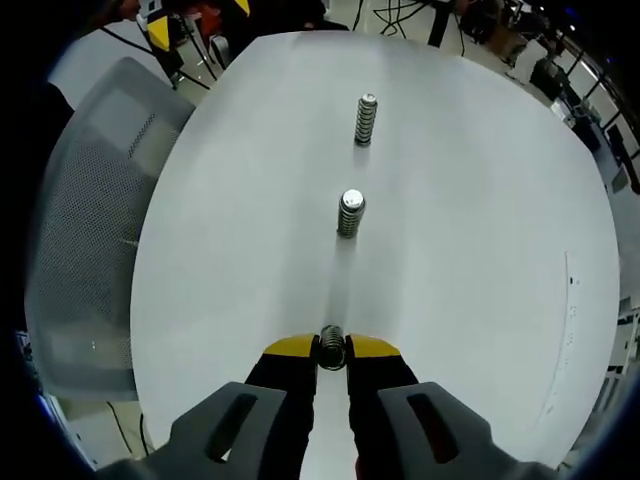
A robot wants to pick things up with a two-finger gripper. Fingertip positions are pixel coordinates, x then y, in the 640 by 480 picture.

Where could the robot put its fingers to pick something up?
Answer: [[338, 112], [392, 138]]

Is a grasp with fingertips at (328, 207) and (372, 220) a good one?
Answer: Yes

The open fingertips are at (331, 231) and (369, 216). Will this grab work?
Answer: Yes

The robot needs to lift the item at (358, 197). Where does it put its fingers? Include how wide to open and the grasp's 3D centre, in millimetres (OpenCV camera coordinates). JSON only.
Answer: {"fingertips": [[322, 213], [375, 224]], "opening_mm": 36, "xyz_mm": [14, -17, 141]}

